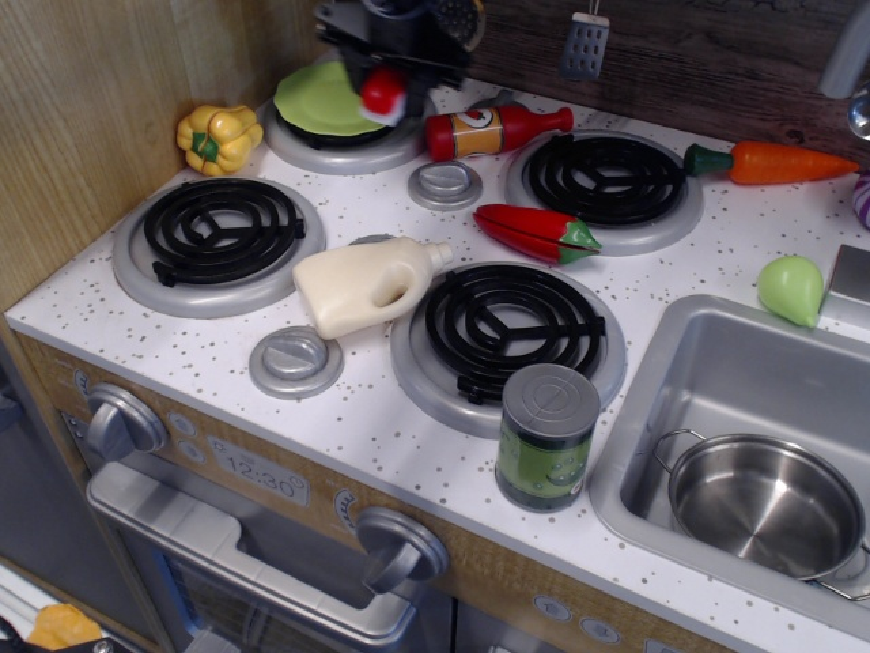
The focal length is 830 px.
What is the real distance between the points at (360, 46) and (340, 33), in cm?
1.6
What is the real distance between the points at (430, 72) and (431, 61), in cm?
1.3
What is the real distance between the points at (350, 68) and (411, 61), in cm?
4.2
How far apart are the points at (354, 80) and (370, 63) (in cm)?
2.5
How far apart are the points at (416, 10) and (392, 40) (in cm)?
3.6
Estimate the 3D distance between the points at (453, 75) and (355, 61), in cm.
6.4
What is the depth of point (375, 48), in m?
0.515
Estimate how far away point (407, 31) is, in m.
0.489
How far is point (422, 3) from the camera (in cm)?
47.1
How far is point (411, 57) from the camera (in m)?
0.515
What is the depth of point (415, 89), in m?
0.541
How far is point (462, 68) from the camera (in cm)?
51.6
